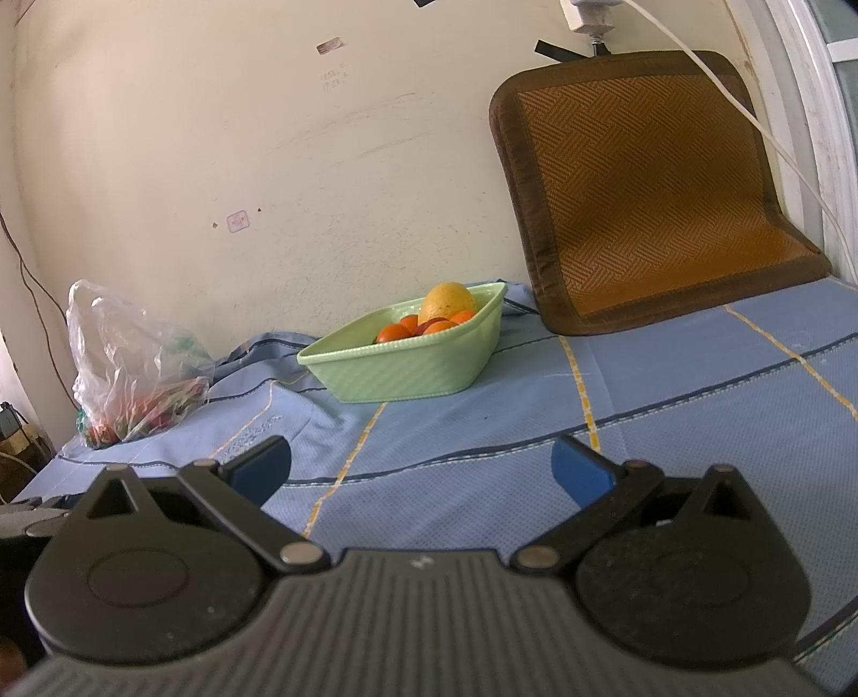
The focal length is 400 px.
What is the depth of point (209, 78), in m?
0.411
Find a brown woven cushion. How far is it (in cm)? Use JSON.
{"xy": [653, 182], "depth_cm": 37.9}
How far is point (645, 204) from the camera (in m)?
0.390
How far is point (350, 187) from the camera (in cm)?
45.6
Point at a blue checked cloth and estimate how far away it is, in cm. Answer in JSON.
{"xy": [670, 386], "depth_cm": 21.7}
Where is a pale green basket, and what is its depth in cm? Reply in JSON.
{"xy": [407, 369], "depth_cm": 30.7}
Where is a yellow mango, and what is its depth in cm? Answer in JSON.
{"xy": [448, 301], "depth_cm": 38.3}
